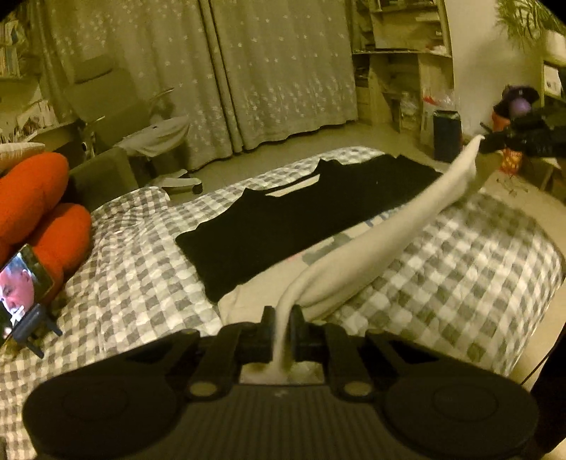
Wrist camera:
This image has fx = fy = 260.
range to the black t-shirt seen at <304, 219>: 33.7 centimeters
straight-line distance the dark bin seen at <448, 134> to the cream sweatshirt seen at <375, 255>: 152.5 centimeters
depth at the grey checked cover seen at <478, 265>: 23.4 centimeters
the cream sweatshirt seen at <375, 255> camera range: 17.4 centimeters
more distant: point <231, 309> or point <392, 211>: Point <392, 211>
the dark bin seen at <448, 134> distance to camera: 120.3 centimeters
